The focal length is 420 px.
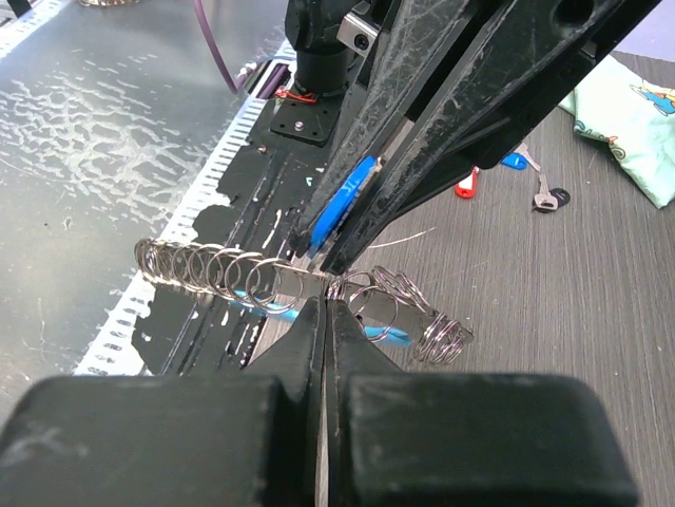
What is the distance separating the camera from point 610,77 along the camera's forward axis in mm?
513

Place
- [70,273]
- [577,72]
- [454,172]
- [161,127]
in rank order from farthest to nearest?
1. [161,127]
2. [70,273]
3. [454,172]
4. [577,72]

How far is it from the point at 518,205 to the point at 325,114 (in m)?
0.245

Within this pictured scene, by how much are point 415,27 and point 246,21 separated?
2.010 feet

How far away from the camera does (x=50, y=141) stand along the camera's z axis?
18.32 inches

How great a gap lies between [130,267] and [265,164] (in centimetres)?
17.8

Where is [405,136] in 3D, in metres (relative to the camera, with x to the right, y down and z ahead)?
(0.019, -0.030, 0.104)

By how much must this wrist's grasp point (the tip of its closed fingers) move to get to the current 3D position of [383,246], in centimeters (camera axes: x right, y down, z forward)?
(5.3, -2.9, 26.4)

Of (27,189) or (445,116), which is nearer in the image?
(445,116)

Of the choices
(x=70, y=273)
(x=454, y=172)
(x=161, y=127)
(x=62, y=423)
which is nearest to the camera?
(x=62, y=423)

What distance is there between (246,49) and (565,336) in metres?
0.530

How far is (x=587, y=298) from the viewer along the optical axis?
392mm

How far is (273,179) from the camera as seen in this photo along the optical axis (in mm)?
451

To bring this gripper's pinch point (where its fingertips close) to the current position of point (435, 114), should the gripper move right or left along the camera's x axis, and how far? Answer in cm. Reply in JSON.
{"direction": "right", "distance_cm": 2.6}

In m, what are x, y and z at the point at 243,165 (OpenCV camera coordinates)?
(-0.098, -0.103, 0.459)

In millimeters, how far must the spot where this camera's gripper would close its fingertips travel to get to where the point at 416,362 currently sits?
225

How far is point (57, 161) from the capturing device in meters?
0.451

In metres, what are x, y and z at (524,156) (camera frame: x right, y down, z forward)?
(0.228, -0.120, 0.487)

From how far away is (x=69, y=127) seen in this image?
0.478 metres

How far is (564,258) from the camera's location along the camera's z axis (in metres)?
0.416

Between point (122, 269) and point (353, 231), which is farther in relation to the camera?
point (122, 269)

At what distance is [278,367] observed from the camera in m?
0.086

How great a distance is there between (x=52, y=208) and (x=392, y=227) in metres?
0.347

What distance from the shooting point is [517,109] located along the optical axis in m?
0.132

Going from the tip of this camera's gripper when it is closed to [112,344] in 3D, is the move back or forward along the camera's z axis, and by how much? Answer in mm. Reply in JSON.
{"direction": "forward", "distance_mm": 198}

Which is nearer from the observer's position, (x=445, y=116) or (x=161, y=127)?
(x=445, y=116)

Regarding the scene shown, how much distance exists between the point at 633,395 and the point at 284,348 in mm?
375
